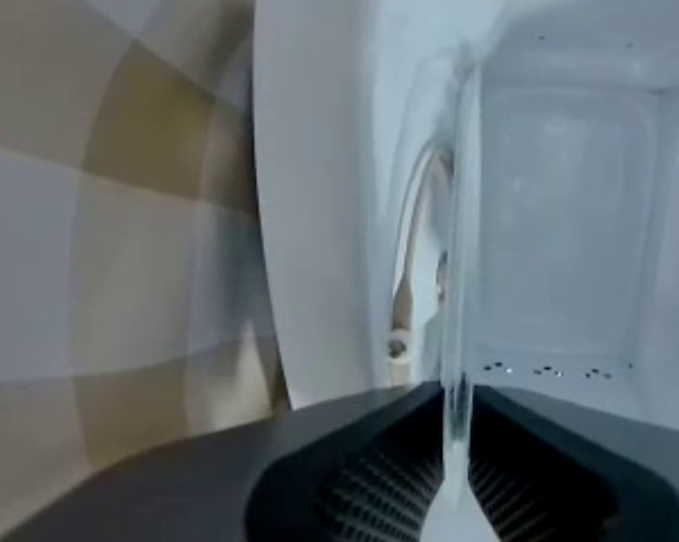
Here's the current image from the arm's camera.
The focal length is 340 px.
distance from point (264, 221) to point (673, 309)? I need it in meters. About 0.313 meters
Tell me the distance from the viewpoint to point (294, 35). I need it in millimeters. About 68 millimeters
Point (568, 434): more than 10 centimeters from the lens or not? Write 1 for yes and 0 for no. 0
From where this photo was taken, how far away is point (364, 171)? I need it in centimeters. About 7.3 centimeters
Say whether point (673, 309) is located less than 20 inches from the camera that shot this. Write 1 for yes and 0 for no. 1
